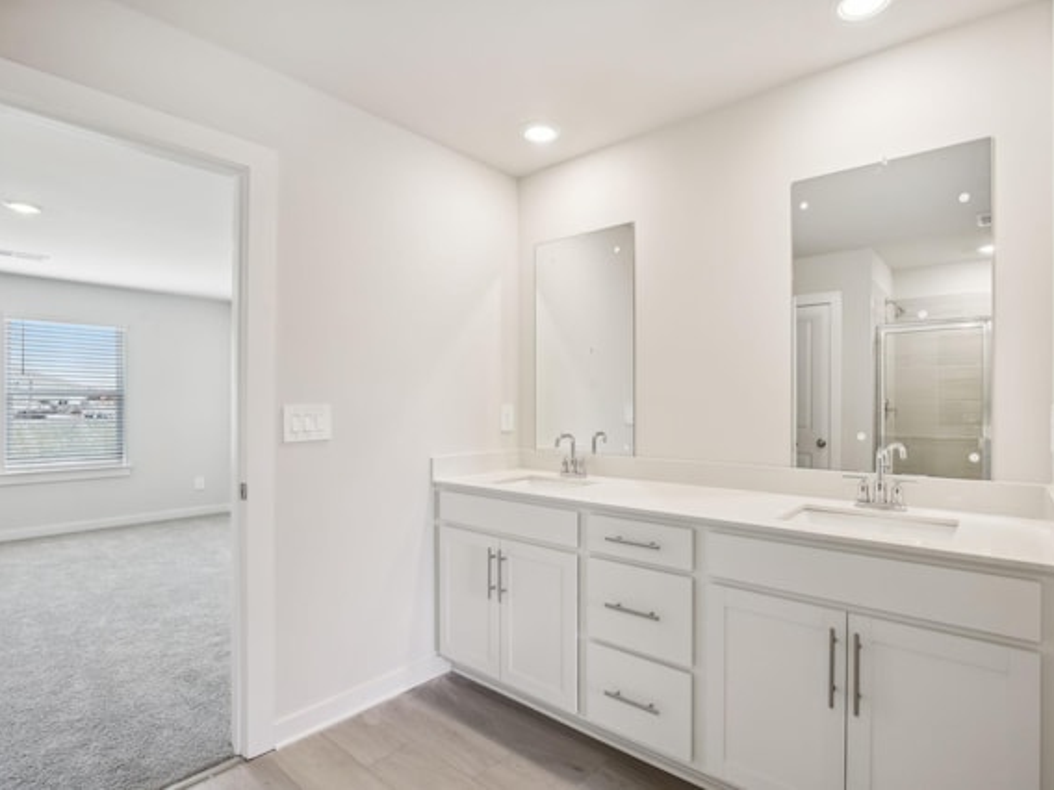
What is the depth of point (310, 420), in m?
2.127
